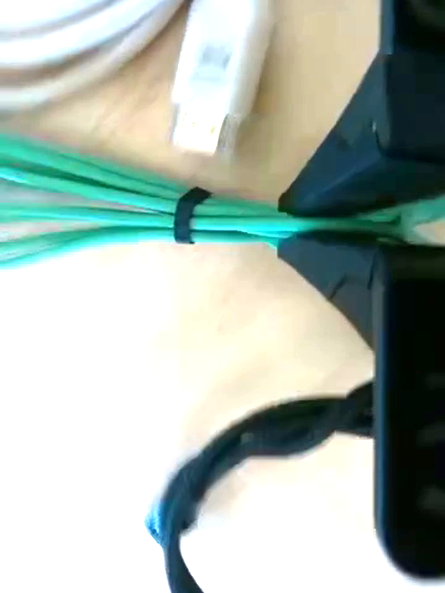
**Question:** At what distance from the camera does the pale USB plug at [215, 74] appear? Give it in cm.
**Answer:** 8.1

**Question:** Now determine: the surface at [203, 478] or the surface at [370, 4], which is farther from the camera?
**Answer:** surface at [203, 478]

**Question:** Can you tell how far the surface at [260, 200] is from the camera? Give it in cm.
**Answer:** 10.1

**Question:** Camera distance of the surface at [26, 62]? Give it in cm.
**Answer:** 8.9

